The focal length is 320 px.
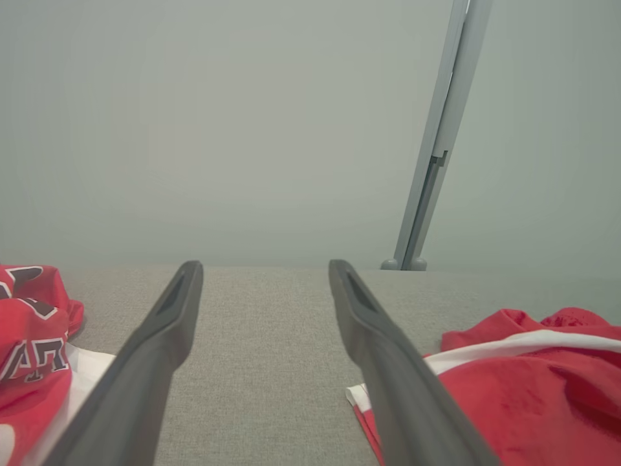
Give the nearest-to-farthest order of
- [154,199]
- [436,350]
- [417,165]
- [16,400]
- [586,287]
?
1. [16,400]
2. [436,350]
3. [586,287]
4. [154,199]
5. [417,165]

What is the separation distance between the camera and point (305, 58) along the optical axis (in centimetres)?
60.2

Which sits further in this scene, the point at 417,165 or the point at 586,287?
the point at 417,165

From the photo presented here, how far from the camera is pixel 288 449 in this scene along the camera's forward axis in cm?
21.3

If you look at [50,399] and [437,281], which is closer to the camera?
[50,399]

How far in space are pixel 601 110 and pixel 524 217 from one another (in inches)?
10.48

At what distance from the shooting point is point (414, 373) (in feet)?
0.22

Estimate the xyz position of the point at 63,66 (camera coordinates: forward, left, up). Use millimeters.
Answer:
(519, 441, 301)

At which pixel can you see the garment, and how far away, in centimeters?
(555, 382), 22.8 centimeters

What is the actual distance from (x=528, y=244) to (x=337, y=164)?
1.782 ft

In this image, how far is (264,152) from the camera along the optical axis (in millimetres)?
652

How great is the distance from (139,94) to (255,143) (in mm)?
234

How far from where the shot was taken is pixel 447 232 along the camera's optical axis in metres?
0.81

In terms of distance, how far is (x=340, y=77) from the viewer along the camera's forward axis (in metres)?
0.63

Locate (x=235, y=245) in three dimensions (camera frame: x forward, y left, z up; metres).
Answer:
(0.717, 0.173, -0.029)

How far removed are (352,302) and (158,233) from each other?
68.0 cm

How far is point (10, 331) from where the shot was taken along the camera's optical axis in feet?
0.56

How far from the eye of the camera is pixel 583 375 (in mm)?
230
